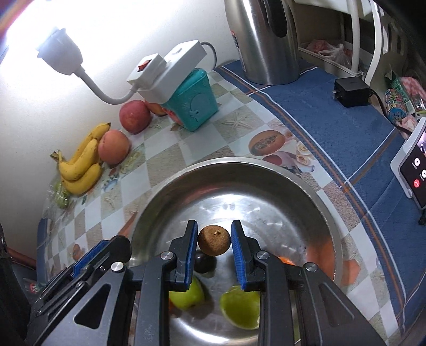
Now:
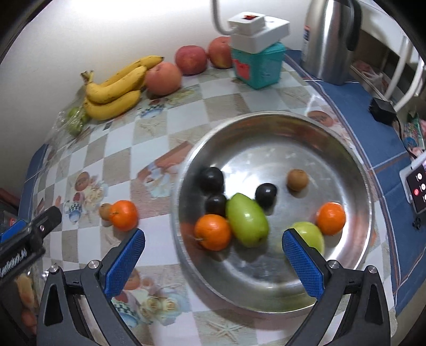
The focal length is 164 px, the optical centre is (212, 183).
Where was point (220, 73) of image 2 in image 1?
[162, 122]
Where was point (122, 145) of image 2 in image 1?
[95, 220]
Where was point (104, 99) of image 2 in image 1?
[73, 177]
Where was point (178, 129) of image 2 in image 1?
[129, 200]
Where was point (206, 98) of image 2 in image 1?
[148, 159]
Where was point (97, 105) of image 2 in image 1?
[71, 181]
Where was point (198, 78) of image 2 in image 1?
[143, 135]
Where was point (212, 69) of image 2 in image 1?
[156, 119]
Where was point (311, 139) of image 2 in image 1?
[248, 181]
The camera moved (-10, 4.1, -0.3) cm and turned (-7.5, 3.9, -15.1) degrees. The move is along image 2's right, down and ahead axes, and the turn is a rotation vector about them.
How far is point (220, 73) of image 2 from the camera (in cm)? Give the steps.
Match in image 1: (162, 122)
Lens distortion: too large to triangulate
Depth: about 29.0 cm
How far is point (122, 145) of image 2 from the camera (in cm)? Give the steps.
Match in image 1: (95, 220)
Lens distortion: too large to triangulate
Depth: about 25.0 cm
